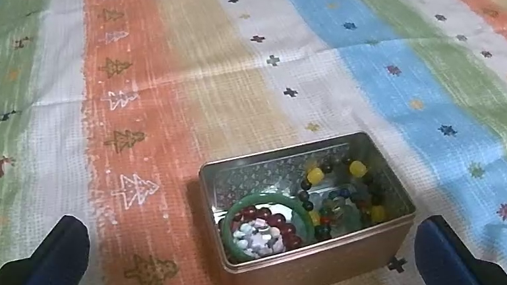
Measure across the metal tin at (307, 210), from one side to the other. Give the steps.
Physical size ≈ 11.0 cm
Edges: (291, 146), (326, 284)
Size in the image = sqrt((326 - 291)^2 + (284 - 146)^2) = 142 px
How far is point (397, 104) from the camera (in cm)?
44.9
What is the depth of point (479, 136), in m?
0.408
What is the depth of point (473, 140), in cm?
40.1
